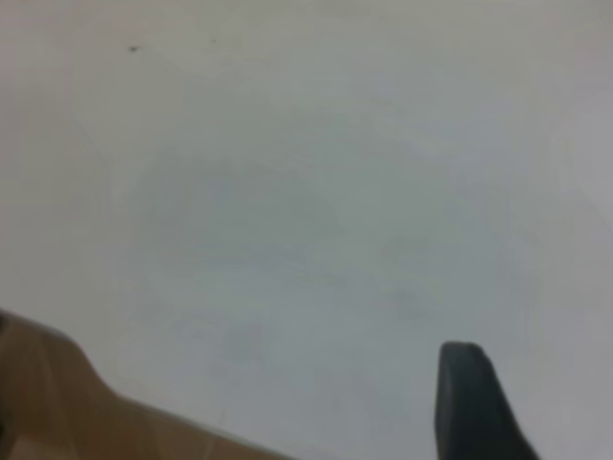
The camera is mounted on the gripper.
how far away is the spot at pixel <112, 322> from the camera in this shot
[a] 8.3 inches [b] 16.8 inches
b
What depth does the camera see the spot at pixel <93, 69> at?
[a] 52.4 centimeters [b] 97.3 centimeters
a
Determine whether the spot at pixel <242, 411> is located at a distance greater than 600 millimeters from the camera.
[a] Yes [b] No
b
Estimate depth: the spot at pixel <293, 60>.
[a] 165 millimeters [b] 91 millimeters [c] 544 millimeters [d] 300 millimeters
c
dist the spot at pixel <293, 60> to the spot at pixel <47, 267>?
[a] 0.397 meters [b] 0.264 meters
b
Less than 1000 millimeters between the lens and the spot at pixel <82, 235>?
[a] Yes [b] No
a
